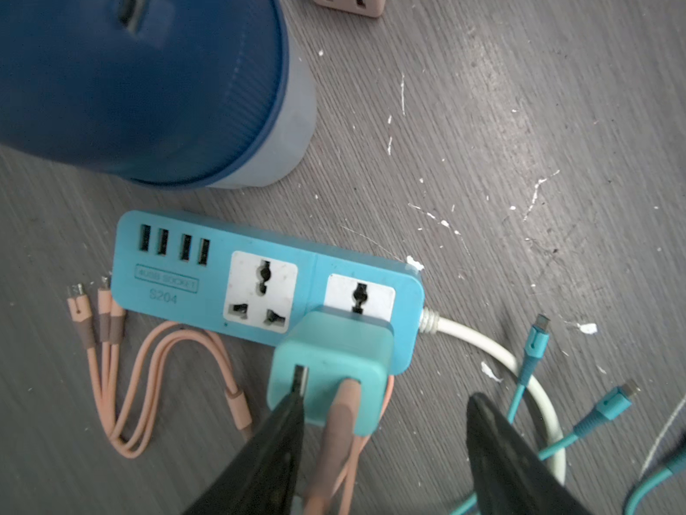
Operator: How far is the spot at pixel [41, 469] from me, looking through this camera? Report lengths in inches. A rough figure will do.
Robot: 9in, roughly.
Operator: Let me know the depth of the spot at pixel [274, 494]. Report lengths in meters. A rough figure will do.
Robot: Depth: 0.08m.
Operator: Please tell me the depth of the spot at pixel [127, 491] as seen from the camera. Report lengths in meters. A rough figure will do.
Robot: Maybe 0.22m.
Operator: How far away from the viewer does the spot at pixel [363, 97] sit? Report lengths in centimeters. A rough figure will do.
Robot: It's about 16cm away.
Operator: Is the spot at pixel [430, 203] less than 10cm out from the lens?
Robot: no
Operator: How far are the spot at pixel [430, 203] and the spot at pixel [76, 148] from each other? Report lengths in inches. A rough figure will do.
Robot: I'd say 5in.
